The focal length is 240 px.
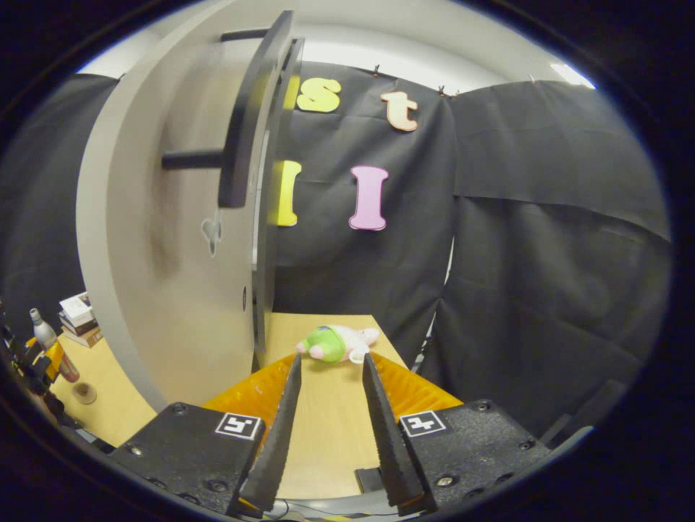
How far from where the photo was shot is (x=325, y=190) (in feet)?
2.914

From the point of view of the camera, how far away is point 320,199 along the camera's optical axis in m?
0.891

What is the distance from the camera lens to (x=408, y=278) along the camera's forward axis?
106.0 cm

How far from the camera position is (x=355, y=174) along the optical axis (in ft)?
2.975

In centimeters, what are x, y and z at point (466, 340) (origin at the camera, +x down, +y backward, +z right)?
(42.6, -95.9, 58.8)

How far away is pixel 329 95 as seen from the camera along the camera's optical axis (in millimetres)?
805

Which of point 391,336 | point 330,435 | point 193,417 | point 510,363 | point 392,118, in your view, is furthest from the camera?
point 391,336

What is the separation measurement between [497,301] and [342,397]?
754 mm

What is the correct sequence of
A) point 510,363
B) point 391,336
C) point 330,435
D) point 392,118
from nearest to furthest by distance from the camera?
point 330,435 → point 510,363 → point 392,118 → point 391,336

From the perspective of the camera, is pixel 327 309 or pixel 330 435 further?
pixel 327 309

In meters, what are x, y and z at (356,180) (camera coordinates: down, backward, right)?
(-0.379, -0.917, 0.044)

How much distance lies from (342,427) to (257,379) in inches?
17.35

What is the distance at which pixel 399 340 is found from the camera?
116.5cm

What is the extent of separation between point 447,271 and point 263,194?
0.980 meters

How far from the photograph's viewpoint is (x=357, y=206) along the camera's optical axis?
934mm

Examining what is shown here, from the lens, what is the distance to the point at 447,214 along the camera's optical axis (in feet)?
3.321

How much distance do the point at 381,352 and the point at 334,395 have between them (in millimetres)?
242

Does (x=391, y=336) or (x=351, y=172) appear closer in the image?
(x=351, y=172)

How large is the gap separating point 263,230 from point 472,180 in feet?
3.105

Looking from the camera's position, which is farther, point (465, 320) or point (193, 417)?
point (465, 320)

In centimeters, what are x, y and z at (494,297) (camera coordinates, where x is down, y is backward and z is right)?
(16.9, -83.7, 63.1)

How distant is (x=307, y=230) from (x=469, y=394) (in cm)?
120.2

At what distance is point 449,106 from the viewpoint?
2.869ft
